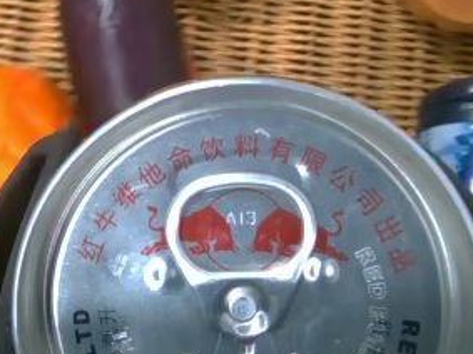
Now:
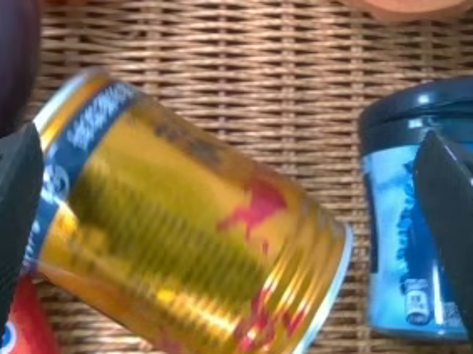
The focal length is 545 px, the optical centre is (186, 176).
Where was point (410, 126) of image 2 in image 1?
[462, 108]
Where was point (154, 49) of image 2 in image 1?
[256, 32]
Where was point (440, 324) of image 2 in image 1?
out of view
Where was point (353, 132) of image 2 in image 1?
[411, 116]
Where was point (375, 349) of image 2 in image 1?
hidden
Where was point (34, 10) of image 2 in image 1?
out of view
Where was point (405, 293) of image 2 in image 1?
hidden
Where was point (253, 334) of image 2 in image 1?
hidden
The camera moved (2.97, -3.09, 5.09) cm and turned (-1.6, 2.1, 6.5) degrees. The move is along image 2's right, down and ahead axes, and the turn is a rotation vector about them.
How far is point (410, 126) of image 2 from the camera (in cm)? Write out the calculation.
Match in image 1: (462, 108)
Lens distortion: small
With the camera's turn undone = (462, 108) rotated by (1.6, -2.1, -6.5) degrees = (428, 64)
Parallax in y = 64 - 126 = -62 px
Pixels from centre = 64 - 176 = -112 px
Depth = (focal length * move down - pixels from centre * move ahead) / parallax = (545 * (-3.09) - (-112) * 5.09) / (-62) = (-1684.05 - (-570.08)) / (-62) = -1113.97 / (-62) = 18.0 cm
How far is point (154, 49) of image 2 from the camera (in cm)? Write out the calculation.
Match in image 1: (256, 32)
Lens distortion: small
With the camera's turn undone = (256, 32) rotated by (1.6, -2.1, -6.5) degrees = (219, 10)
Parallax in x = 219 - 154 = 65 px
Pixels from centre = 219 - 186 = 33 px
Depth = (focal length * move right - pixels from centre * move ahead) / parallax = (545 * 2.97 - 33 * 5.09) / 65 = (1618.65 - 167.97) / 65 = 1450.68 / 65 = 22.3 cm
